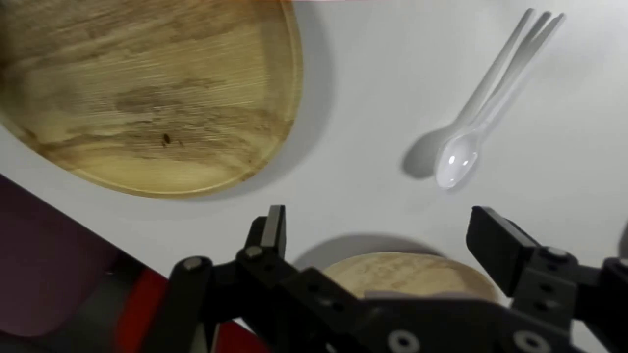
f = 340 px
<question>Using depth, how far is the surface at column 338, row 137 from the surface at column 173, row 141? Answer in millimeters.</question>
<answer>154 millimeters</answer>
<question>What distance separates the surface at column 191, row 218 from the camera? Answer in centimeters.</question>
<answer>36.8 centimeters</answer>
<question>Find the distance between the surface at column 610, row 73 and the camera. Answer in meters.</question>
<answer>0.291 meters</answer>
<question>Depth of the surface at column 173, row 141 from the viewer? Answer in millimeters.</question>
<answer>312 millimeters</answer>
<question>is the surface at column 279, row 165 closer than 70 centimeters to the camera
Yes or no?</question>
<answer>yes</answer>
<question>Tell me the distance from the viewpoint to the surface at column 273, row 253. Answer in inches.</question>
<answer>4.5 inches</answer>
